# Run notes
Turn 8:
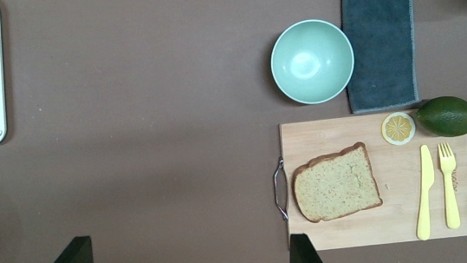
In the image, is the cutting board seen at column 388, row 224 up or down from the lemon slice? down
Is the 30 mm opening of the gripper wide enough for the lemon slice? no
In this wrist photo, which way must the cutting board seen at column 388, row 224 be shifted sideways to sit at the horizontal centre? left
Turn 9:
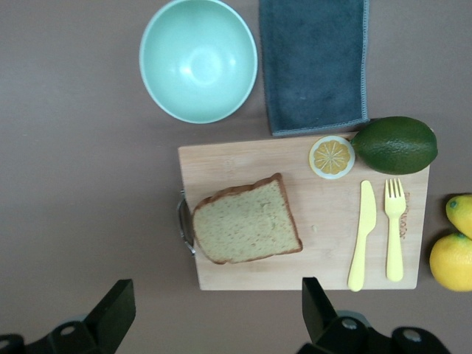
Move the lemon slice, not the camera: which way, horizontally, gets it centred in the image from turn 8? left
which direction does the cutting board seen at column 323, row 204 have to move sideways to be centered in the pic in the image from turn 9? left
